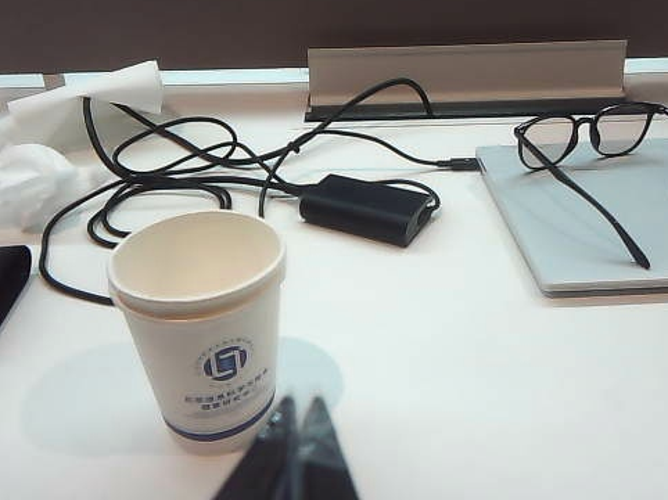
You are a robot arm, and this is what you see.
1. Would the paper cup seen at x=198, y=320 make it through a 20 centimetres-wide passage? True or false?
True
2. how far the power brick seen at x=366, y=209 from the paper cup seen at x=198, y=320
22.1 centimetres
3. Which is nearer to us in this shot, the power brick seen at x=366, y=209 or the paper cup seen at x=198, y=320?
The paper cup
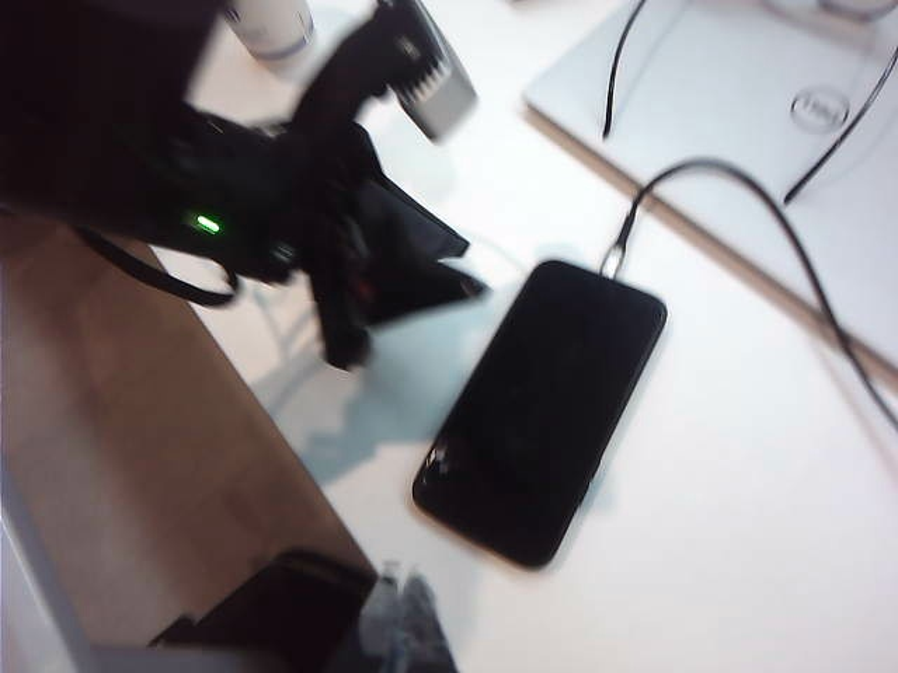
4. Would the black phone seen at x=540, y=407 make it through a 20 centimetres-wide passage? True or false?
True
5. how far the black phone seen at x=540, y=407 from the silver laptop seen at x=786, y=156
20.4 centimetres
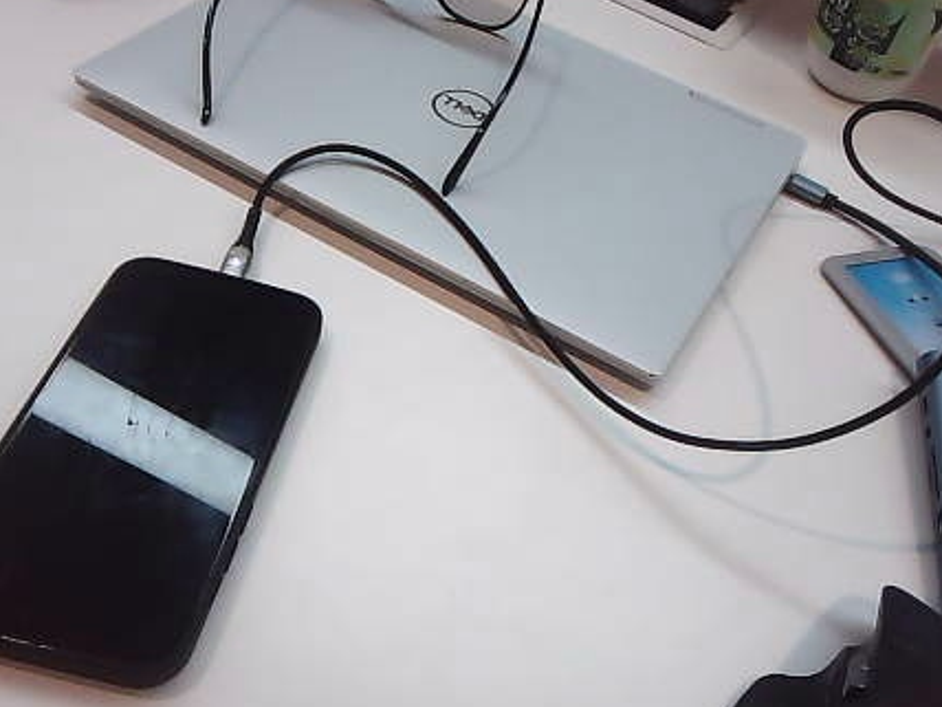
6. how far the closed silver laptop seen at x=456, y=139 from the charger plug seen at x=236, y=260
13.1 centimetres
